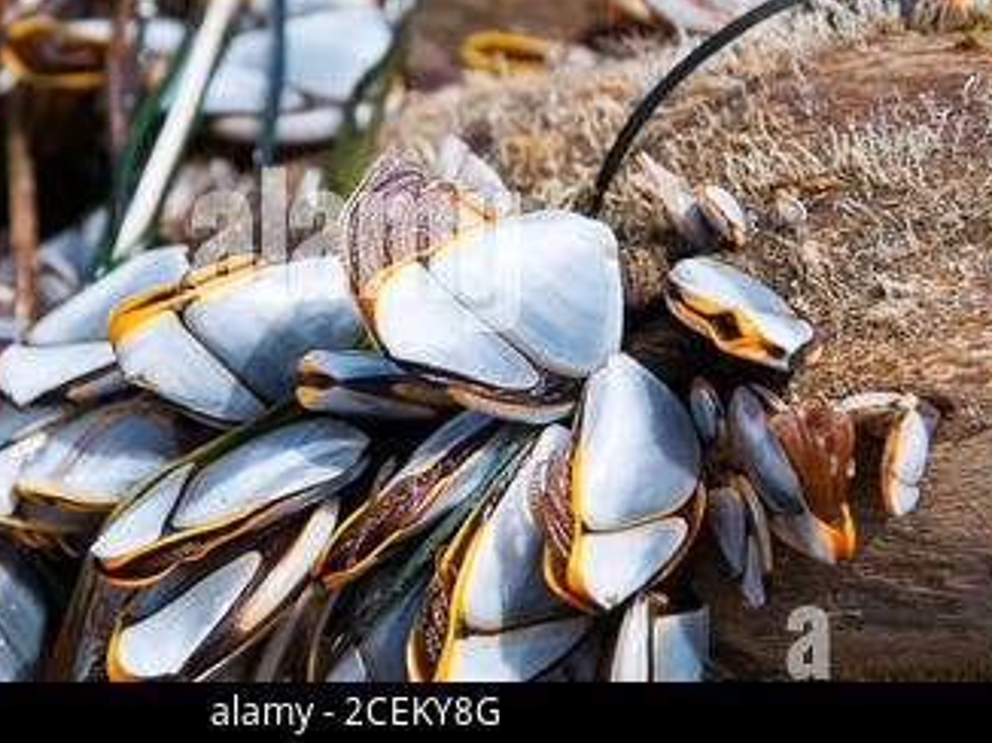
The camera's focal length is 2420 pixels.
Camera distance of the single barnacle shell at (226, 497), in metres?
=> About 0.269 metres
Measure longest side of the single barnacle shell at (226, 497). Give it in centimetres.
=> About 3.3 centimetres
